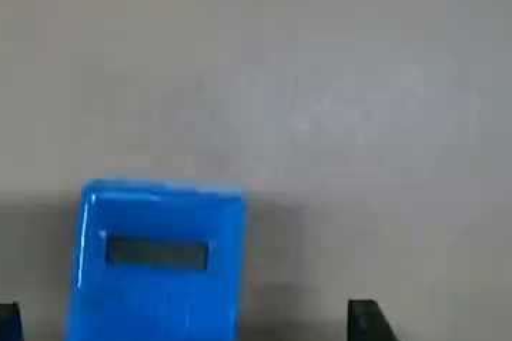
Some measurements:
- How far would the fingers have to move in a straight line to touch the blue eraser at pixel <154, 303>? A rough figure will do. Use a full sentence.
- The separation between the fingertips and the blue eraser at pixel <154, 303> measures 0.01 metres.
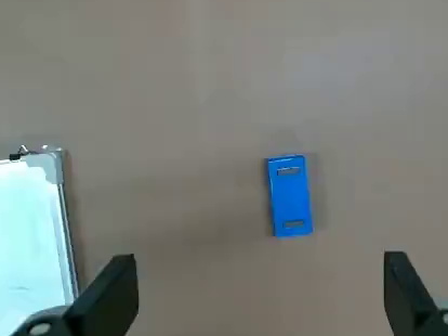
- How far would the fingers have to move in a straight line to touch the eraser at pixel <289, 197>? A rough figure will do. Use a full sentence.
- The separation between the fingertips and the eraser at pixel <289, 197> measures 0.42 metres.
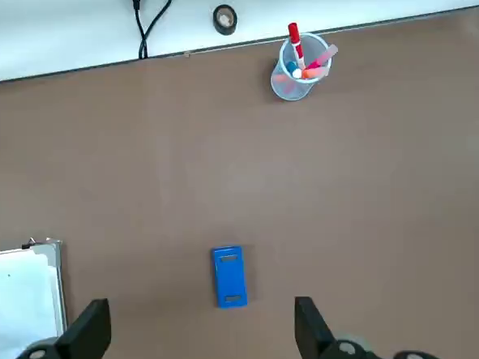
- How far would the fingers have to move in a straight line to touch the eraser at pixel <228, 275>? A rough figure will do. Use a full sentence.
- The separation between the fingertips and the eraser at pixel <228, 275> measures 0.43 metres.
